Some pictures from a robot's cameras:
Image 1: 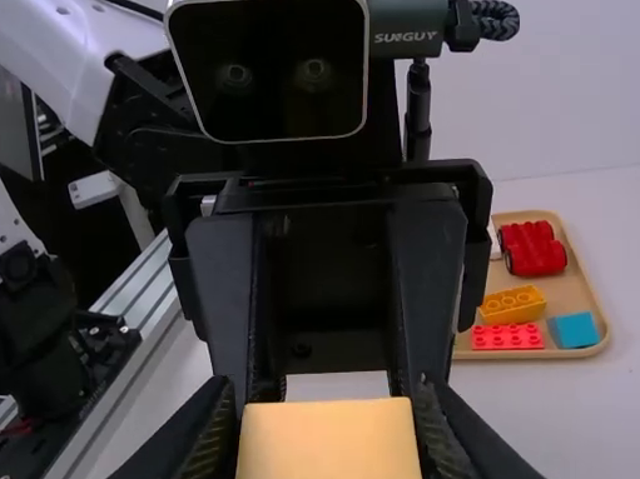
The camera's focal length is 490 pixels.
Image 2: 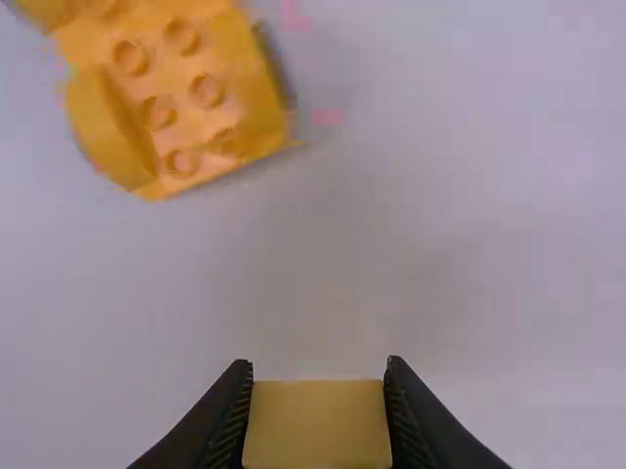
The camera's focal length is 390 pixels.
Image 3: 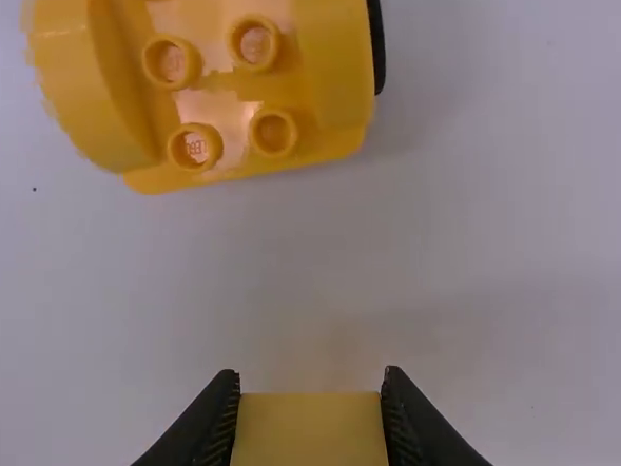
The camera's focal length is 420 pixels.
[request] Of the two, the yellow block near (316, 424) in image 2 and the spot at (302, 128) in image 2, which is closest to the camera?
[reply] yellow block near (316, 424) in image 2
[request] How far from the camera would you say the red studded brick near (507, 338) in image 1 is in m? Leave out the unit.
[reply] 0.468
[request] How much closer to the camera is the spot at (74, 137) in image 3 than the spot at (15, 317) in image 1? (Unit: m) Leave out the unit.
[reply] 0.320
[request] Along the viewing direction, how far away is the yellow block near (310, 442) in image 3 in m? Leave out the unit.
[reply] 0.081
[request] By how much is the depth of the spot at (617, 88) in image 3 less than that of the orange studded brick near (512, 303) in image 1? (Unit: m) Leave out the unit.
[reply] 0.400
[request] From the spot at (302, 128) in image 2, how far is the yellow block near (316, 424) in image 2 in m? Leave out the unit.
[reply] 0.095
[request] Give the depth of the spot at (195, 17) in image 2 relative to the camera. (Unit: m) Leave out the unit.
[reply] 0.104
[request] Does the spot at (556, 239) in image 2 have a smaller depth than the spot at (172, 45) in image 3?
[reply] no
